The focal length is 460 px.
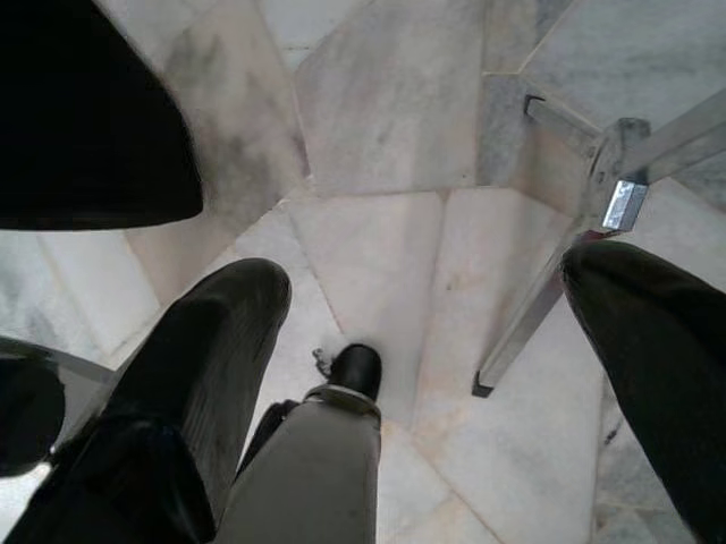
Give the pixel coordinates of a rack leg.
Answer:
(555, 289)

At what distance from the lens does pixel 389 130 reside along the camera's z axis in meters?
0.63

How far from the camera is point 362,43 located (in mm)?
632

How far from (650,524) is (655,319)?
2.319ft

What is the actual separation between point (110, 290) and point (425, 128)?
1.664 ft

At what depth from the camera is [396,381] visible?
62.4 cm

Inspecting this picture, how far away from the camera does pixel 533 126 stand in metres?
0.61

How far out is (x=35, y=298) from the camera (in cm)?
66.2

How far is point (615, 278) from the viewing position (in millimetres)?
83

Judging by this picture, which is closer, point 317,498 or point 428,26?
point 317,498

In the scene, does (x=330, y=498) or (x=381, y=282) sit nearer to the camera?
(x=330, y=498)

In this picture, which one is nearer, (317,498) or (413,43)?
(317,498)

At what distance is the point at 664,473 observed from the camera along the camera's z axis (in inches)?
2.90

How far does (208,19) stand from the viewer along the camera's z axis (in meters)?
0.65

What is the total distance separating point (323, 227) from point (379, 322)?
153mm

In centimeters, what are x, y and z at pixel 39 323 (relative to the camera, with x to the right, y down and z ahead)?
(-48.3, 8.5, 66.2)

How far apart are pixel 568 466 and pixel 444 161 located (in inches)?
17.50

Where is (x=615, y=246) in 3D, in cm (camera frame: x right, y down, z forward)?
(5.0, -0.4, 9.1)
